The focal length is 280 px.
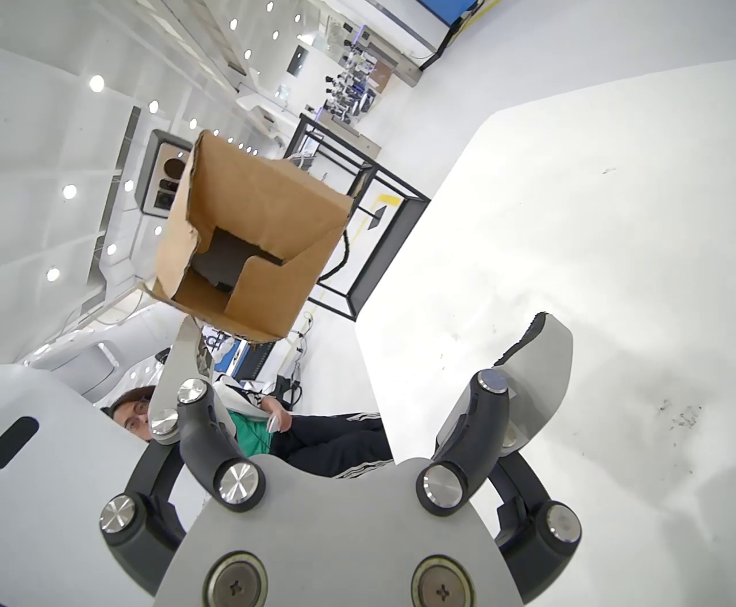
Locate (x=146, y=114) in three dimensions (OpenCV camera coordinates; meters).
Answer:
(-3.040, -2.961, 4.210)

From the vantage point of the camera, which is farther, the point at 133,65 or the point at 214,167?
the point at 133,65

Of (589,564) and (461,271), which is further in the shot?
(461,271)

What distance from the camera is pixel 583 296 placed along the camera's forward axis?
0.853 feet

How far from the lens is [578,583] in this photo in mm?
175

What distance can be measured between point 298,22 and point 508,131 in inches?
247.06

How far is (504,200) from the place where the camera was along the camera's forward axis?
41.8 centimetres

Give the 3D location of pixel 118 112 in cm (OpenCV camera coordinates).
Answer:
(-316.7, -273.5, 379.9)

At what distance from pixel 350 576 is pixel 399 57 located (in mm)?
4869

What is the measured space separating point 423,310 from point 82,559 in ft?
1.732

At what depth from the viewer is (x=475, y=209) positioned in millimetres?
478

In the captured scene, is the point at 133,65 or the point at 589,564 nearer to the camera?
the point at 589,564

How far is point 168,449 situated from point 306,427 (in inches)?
46.43

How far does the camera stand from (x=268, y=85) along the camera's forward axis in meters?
5.182

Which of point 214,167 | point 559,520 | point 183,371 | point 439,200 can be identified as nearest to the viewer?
point 559,520

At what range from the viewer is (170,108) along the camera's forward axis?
4653 mm

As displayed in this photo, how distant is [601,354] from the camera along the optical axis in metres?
0.226

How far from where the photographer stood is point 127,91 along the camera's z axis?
376.4cm

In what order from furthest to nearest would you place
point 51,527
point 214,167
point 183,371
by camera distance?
1. point 51,527
2. point 214,167
3. point 183,371

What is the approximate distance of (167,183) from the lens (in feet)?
0.745

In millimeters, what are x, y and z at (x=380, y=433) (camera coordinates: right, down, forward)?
(148, 524, 1081)

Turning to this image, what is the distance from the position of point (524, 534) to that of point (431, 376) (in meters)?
0.371

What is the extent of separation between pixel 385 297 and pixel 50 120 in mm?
4670
